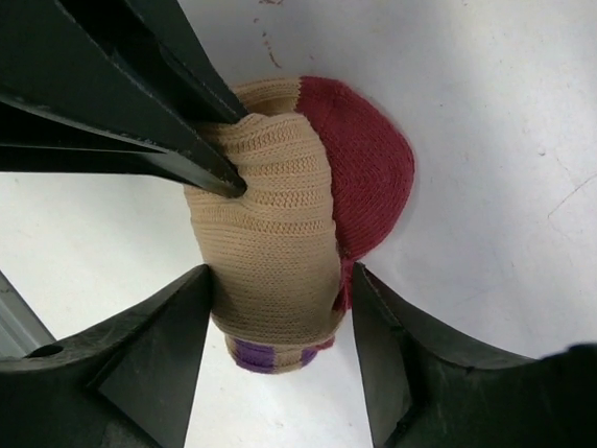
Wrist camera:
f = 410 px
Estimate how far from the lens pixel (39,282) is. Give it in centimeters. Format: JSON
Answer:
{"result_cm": 24.0}
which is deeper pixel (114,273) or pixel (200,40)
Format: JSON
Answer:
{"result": "pixel (114,273)"}
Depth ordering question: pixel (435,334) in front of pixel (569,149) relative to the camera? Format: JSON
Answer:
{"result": true}
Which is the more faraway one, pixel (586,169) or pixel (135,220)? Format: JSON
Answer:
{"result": "pixel (135,220)"}
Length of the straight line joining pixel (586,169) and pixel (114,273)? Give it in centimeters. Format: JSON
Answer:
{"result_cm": 21.8}
